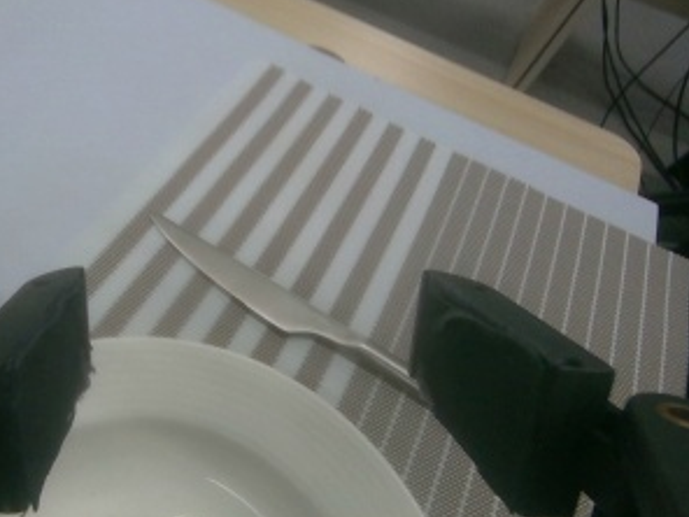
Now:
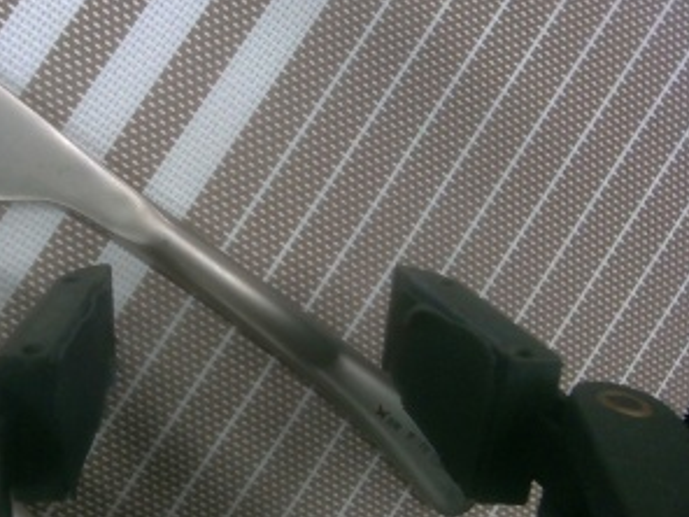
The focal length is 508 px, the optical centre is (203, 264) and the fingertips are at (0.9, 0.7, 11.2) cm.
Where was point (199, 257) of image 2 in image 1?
[379, 356]
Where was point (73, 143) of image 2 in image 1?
[315, 307]
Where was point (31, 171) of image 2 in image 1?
[299, 319]
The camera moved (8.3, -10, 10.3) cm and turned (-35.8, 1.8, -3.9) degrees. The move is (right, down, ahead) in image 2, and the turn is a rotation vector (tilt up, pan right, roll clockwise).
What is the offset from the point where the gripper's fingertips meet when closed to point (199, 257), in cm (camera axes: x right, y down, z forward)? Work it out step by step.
In image 1: (379, 356)
Lens distortion: small
Without the rotation = (379, 356) rotated by (35.8, -1.8, 3.9) degrees = (379, 35)
Disparity in y = 35 − 257 = -222 px
Pixels from centre = 35 − 264 = -229 px
Depth = (focal length × move down − pixels from centre × move ahead) ÷ disparity = (508 × (-10) − (-229) × 10.3) ÷ (-222) = (-5080 − (-2358.7)) ÷ (-222) = -2721.3 ÷ (-222) = 12.3 cm
Right of the camera = (x − centre x) × depth ÷ focal length = (199 − 203) × 12.3 ÷ 508 = -0.1 cm
Down from the camera = (y − centre y) × depth ÷ focal length = (257 − 264) × 12.3 ÷ 508 = -0.2 cm
From the fingertips = (right, down, depth) − fingertips = (-0.1, -0.2, 12.3) − (0.9, 0.7, 11.2) = (-1.0, -0.9, 1.1) cm
Between the fingers? maybe
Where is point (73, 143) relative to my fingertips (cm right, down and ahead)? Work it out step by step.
In image 1: (315, 307)
Lens distortion: small
Without the rotation = (315, 307) rotated by (35.8, -1.8, 3.9) degrees = (322, -31)
Disparity in x = 322 − 73 = 249 px
Pixels from centre = 322 − 203 = 119 px
Depth = (focal length × move right − pixels from centre × move ahead) ÷ disparity = (508 × 8.3 − 119 × 10.3) ÷ 249 = (4216.4 − 1225.7) ÷ 249 = 2990.7 ÷ 249 = 12.0 cm
Right of the camera = (x − centre x) × depth ÷ focal length = (73 − 203) × 12.0 ÷ 508 = -3.1 cm
Down from the camera = (y − centre y) × depth ÷ focal length = (143 − 264) × 12.0 ÷ 508 = -2.9 cm
From the fingertips = (right, down, depth) − fingertips = (-3.1, -2.9, 12.0) − (0.9, 0.7, 11.2) = (-4.0, -3.6, 0.8) cm
Between the fingers? no
